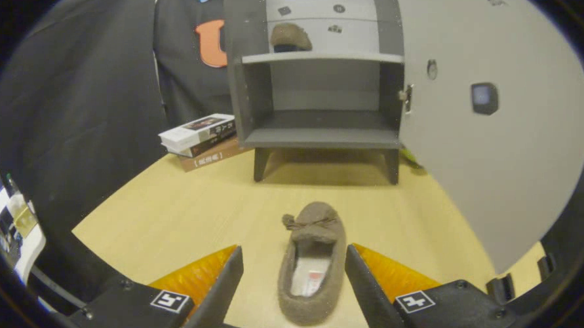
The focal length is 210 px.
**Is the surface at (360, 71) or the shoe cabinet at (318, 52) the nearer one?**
the shoe cabinet at (318, 52)

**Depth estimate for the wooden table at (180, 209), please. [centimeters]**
approx. 43.0 centimeters

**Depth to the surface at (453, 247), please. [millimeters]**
approx. 271 millimeters

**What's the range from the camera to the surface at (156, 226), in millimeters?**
approx. 365 millimeters

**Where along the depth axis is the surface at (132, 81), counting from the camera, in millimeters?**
approx. 649 millimeters

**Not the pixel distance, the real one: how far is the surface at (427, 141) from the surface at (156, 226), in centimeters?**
approx. 54.6 centimeters

